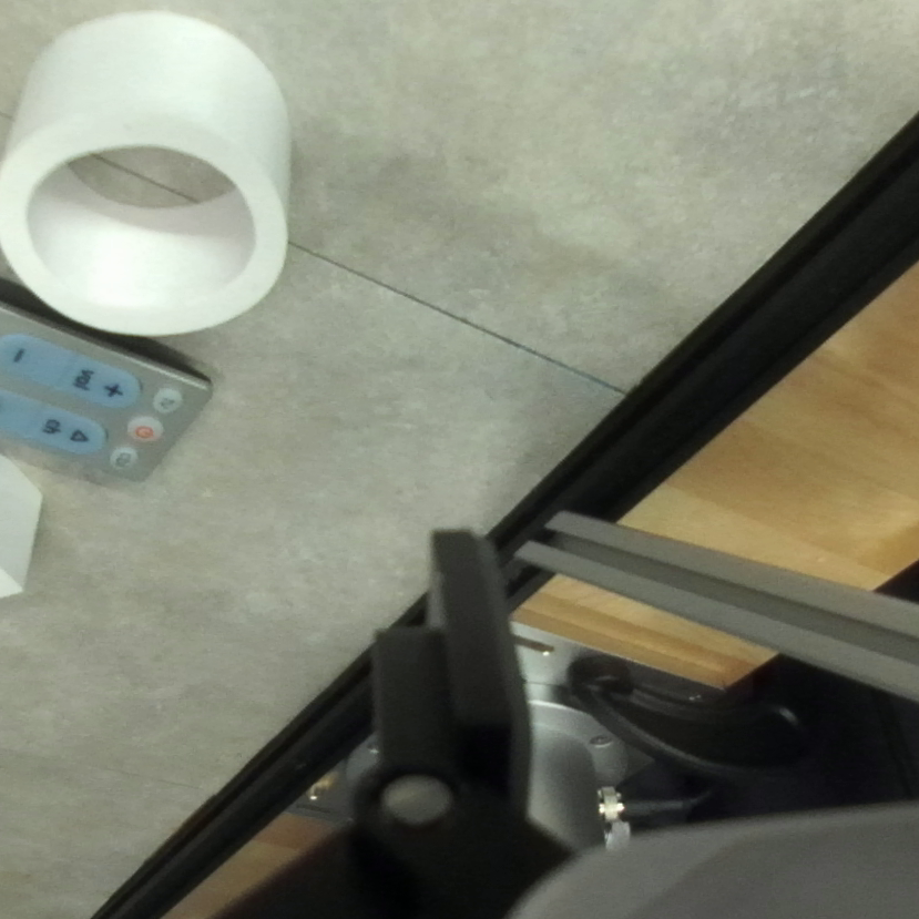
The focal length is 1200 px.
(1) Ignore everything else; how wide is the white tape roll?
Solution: around 6.2cm
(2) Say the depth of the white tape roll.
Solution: around 25.3cm
